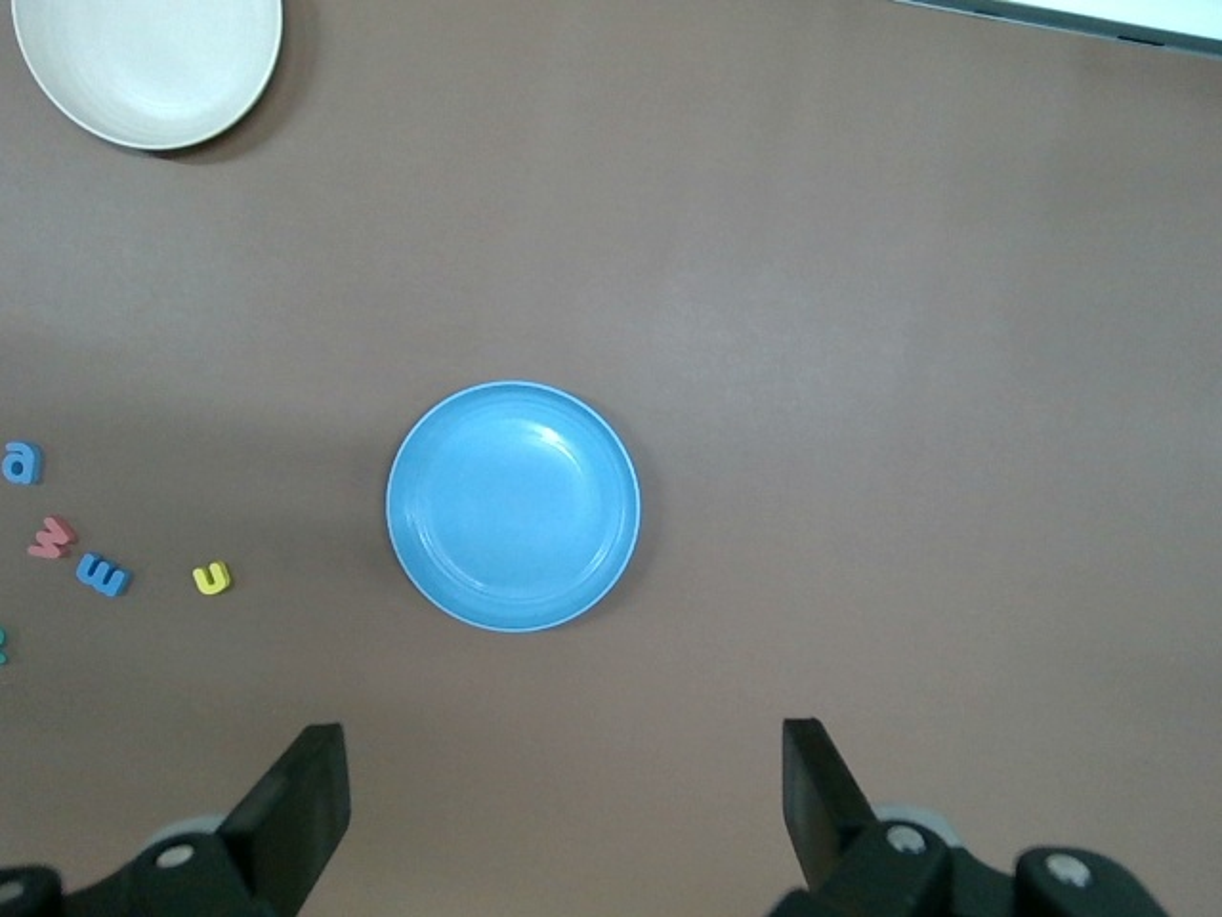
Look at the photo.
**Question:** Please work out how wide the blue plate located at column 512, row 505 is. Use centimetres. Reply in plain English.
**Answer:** In reality, the blue plate located at column 512, row 505 is 19.8 centimetres wide.

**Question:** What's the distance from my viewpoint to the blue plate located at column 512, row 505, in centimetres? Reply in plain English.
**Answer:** Measured from the camera, the blue plate located at column 512, row 505 is 59.4 centimetres away.

